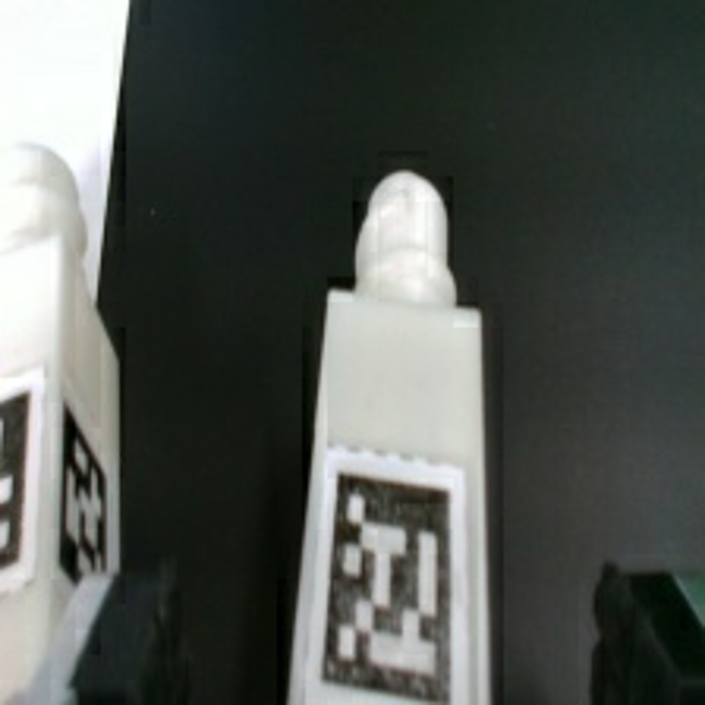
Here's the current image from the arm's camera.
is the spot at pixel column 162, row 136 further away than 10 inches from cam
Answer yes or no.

No

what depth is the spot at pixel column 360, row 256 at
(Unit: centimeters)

10.9 centimeters

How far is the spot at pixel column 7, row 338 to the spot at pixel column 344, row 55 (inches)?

4.3 inches

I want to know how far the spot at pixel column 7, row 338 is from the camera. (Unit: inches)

3.8 inches

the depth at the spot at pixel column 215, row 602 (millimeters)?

110 millimeters

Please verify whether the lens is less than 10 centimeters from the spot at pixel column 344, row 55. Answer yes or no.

No

